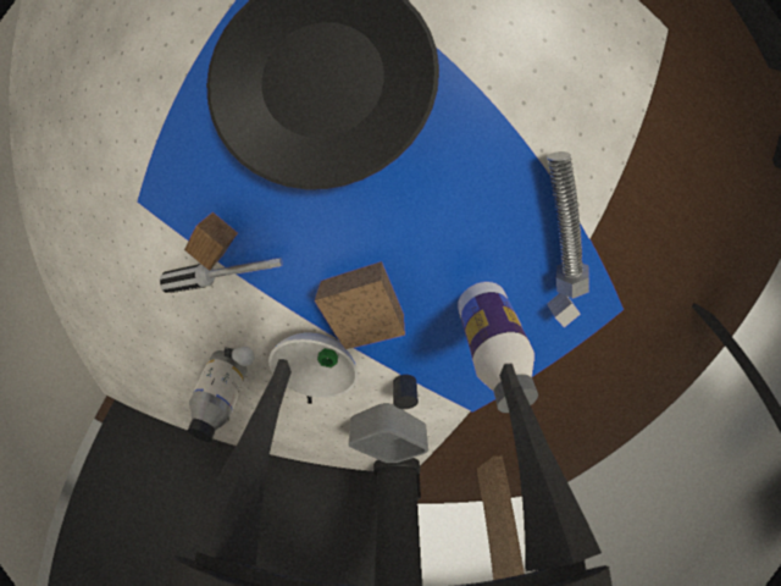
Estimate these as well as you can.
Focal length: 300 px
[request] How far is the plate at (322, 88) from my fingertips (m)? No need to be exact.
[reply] 0.18 metres
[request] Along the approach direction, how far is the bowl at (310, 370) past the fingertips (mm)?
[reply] 115 millimetres
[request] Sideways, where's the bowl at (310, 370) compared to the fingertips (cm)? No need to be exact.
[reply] left 10 centimetres
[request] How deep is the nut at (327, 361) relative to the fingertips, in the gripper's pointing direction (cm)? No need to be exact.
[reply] 11 centimetres
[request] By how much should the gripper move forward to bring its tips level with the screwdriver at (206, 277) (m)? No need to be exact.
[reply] 0.10 metres
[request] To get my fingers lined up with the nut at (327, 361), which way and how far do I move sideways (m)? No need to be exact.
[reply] left 0.07 metres
